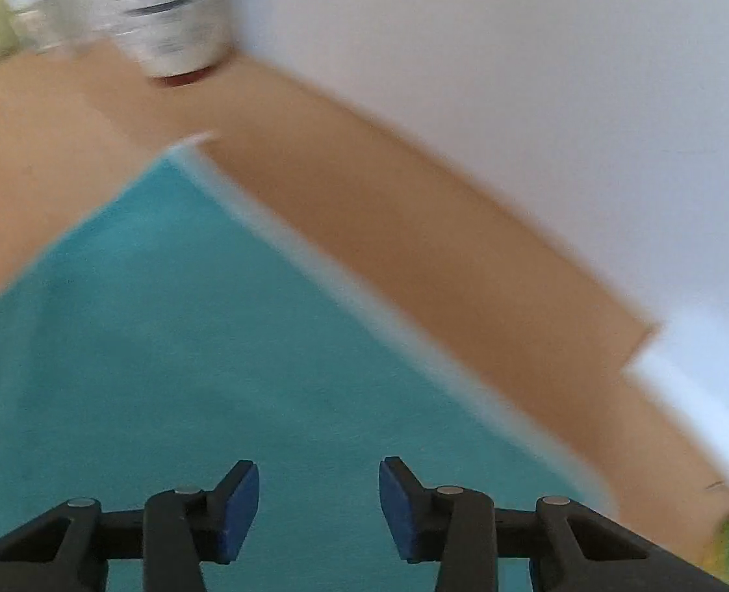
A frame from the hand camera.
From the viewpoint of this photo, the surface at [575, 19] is 17.7 centimetres away.
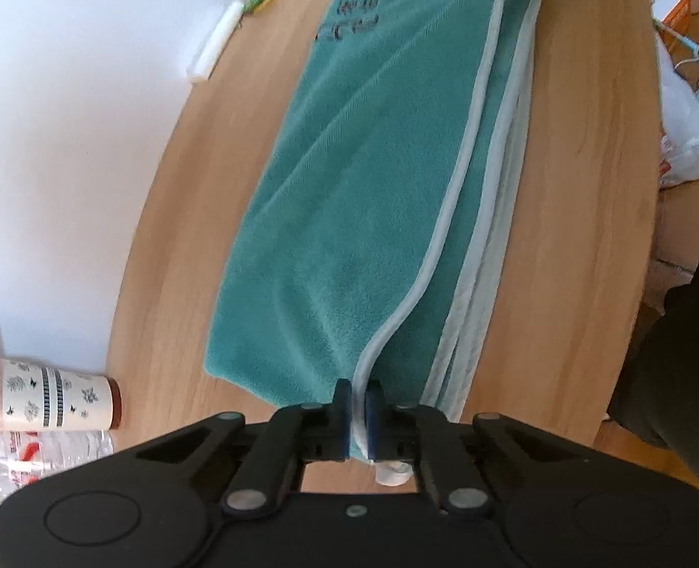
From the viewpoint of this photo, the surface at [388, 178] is 20.2 centimetres away.
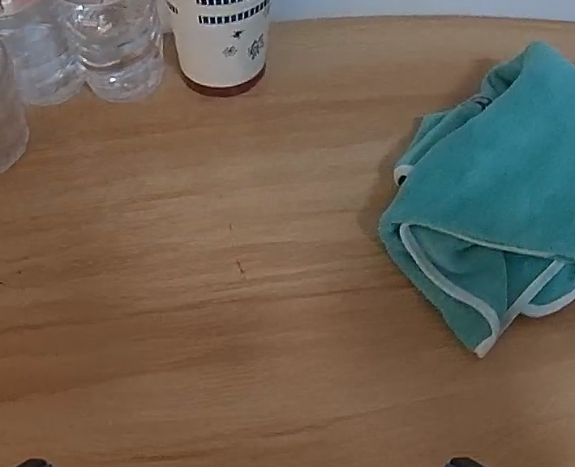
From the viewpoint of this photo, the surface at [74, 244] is 37.6 centimetres away.
